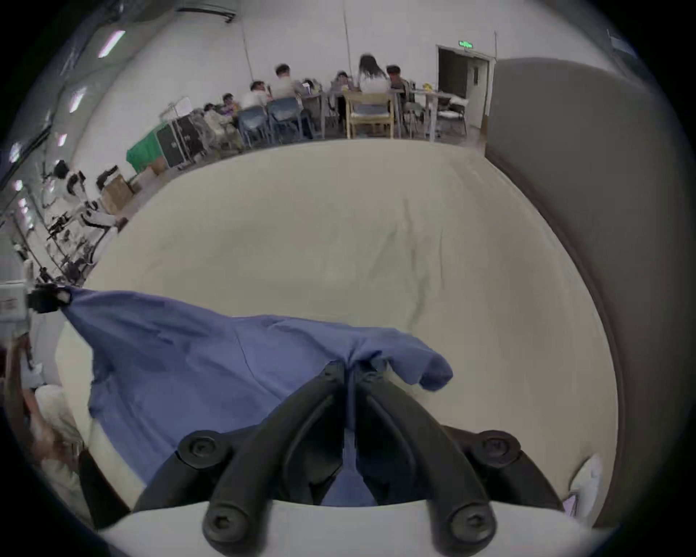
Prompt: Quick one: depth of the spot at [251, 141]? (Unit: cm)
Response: 309.8 cm

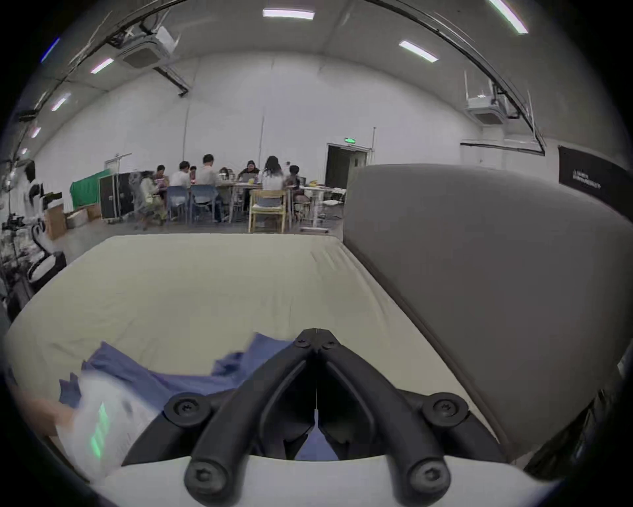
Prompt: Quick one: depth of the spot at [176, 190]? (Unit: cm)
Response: 263.0 cm

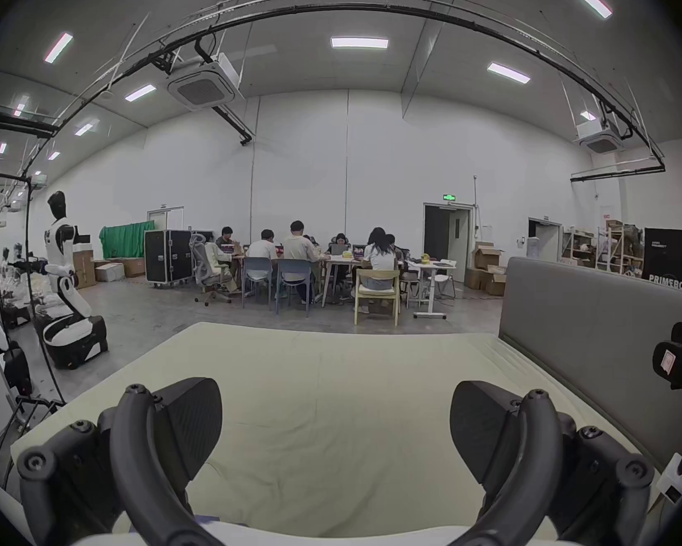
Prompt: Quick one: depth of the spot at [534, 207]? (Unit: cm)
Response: 575.6 cm

